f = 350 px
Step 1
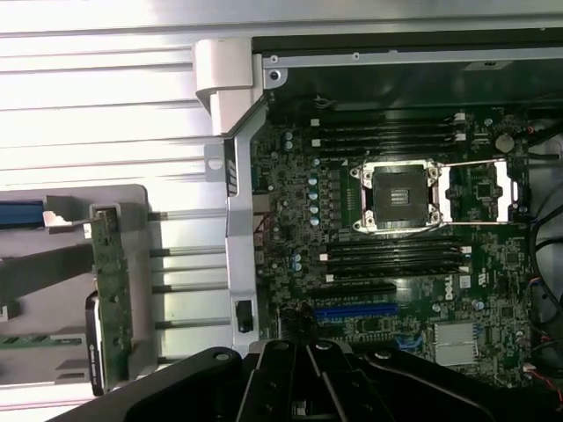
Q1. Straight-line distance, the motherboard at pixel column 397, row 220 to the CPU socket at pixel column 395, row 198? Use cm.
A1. Estimated: 2.3 cm.

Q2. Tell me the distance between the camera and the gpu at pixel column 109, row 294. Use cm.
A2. Close to 30.9 cm.

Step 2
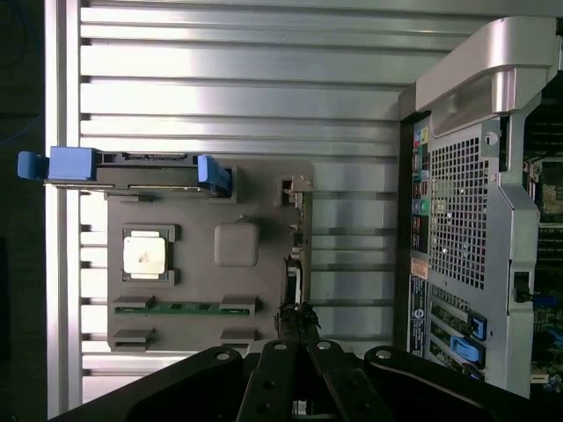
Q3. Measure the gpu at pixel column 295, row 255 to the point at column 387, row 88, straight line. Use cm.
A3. 21.4 cm or so.

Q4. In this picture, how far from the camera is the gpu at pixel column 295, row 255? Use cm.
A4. Its depth is about 30.8 cm.

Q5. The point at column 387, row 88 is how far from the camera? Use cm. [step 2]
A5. Approximately 37.6 cm.

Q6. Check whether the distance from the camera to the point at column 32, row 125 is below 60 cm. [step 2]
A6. No

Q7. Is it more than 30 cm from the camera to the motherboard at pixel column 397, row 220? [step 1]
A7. Yes

